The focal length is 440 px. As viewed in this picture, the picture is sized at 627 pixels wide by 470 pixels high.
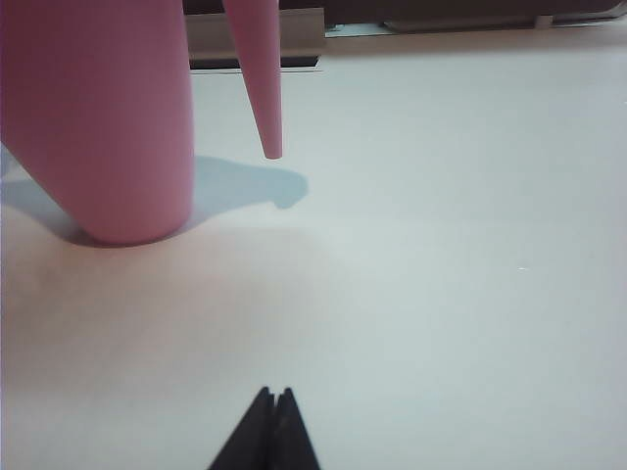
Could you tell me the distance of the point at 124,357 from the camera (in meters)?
0.255

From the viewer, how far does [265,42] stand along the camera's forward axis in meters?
0.263

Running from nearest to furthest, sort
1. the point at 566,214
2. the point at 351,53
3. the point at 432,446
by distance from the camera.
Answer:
the point at 432,446, the point at 566,214, the point at 351,53

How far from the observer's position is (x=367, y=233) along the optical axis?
32.3cm

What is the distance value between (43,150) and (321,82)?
1.243 feet

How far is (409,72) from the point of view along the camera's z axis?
567 millimetres

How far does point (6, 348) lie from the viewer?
0.883ft

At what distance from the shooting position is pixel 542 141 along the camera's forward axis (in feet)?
1.319

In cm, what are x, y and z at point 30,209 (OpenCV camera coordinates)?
(-25.2, -2.1, 39.2)

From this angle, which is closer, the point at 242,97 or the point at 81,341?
the point at 81,341

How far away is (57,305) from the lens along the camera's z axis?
0.294 m

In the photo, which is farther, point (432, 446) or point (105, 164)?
point (105, 164)

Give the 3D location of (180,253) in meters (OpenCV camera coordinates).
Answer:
(-0.101, 0.014, 0.325)

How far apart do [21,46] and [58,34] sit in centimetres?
1.8

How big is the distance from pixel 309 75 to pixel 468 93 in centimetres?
20.8

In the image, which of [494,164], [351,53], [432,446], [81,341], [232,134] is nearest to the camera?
[432,446]

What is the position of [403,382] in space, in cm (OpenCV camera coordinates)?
(4.3, 7.6, 22.7)

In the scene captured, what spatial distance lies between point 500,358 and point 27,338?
0.903 ft

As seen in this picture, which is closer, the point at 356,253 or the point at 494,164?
the point at 356,253

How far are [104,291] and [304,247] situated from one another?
0.138 meters

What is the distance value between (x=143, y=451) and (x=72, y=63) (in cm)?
19.4

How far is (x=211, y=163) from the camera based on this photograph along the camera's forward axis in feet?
1.407

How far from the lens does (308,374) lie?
235 mm
